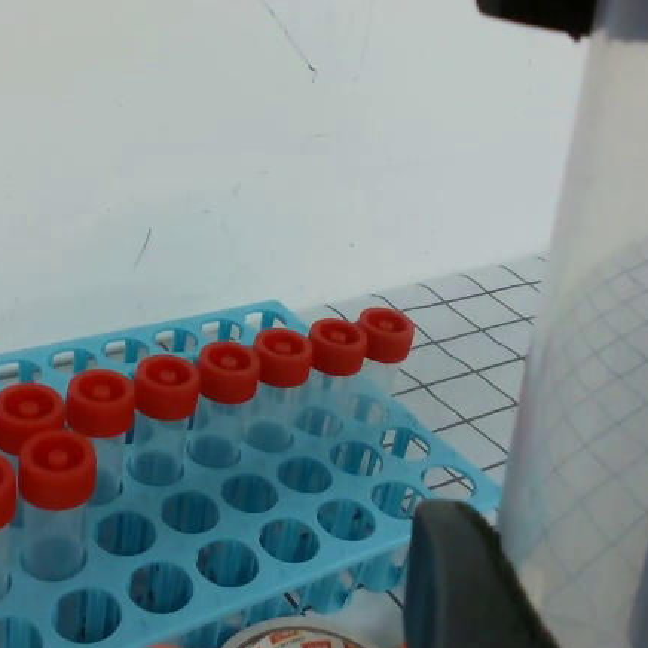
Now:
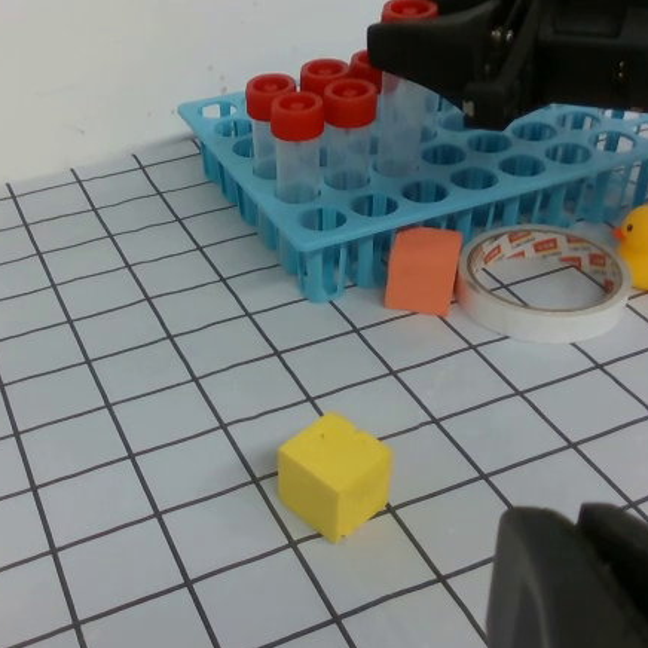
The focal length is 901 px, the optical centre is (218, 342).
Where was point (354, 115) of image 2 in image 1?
[63, 492]
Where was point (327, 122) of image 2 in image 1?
[23, 499]
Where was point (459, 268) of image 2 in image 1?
out of view
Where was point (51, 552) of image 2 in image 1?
out of view
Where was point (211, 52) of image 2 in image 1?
out of view
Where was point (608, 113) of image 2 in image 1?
[389, 446]
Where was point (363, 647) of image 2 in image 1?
out of view
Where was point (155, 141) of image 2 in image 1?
out of view
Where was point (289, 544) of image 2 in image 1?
out of view
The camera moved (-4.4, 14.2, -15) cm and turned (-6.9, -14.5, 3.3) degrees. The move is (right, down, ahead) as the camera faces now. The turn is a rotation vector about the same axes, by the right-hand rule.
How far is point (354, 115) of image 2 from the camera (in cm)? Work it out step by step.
Same point in image 1: (63, 492)
Lens distortion: small
Corrected for the turn = (63, 492) rotated by (6.9, 14.5, -3.3) degrees = (299, 383)
Parallax in y = 383 - 115 = 268 px
Pixels from centre = 383 - 342 = 41 px
Depth = (focal length · move down - pixels from centre · move ahead) / parallax = (901 · 14.2 - 41 · (-15)) / 268 = (12794.2 - (-615)) / 268 = 13409.2 / 268 = 50.0 cm
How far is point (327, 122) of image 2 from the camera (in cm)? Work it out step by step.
Same point in image 1: (23, 499)
Lens distortion: small
Corrected for the turn = (23, 499) rotated by (6.9, 14.5, -3.3) degrees = (261, 390)
Parallax in y = 390 - 122 = 268 px
Pixels from centre = 390 - 342 = 48 px
Depth = (focal length · move down - pixels from centre · move ahead) / parallax = (901 · 14.2 - 48 · (-15)) / 268 = (12794.2 - (-720)) / 268 = 13514.2 / 268 = 50.4 cm
